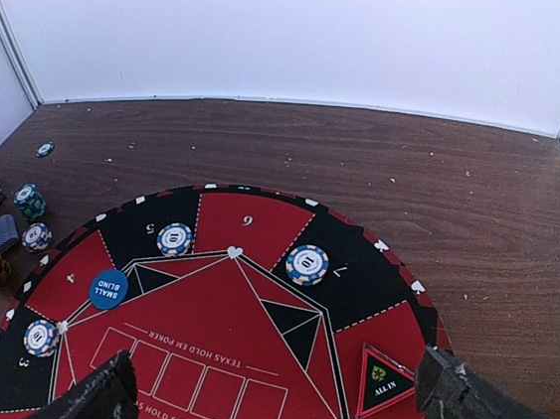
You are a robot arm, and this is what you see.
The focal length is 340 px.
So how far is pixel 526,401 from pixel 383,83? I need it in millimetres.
479 millimetres
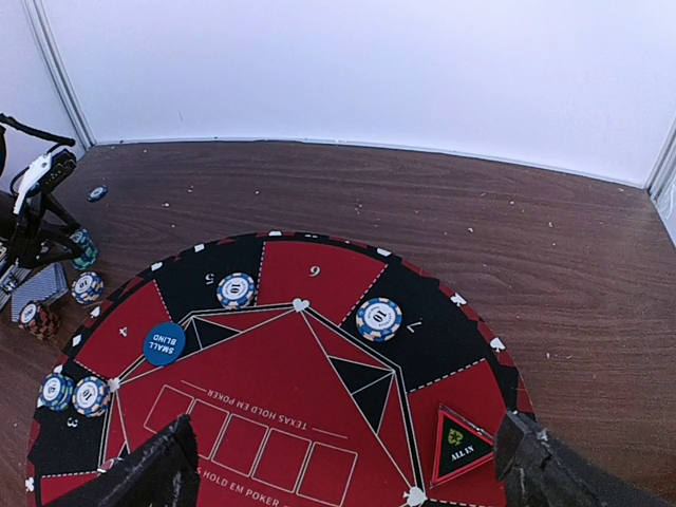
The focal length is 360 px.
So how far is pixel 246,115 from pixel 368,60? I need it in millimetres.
233 millimetres
